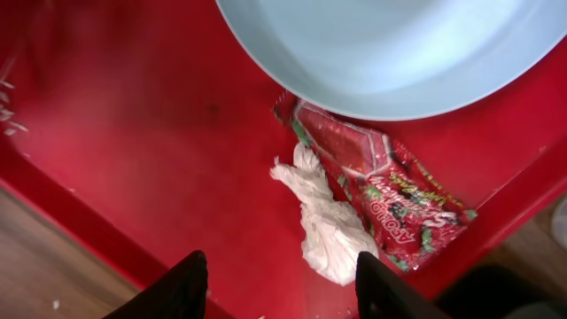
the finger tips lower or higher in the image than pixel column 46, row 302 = higher
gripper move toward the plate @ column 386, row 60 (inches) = right: 2.3, then up: 2.2, then forward: 3.7
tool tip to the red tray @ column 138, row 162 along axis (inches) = 3.6
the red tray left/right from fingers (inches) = left: 3.6
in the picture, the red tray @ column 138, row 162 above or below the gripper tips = above
